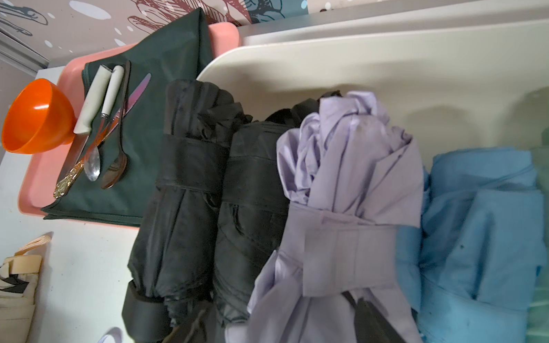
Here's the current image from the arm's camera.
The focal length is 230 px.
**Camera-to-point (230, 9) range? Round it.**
35 cm

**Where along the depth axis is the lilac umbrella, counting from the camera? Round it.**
11 cm

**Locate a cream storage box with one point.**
(380, 65)

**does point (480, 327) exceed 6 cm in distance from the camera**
yes

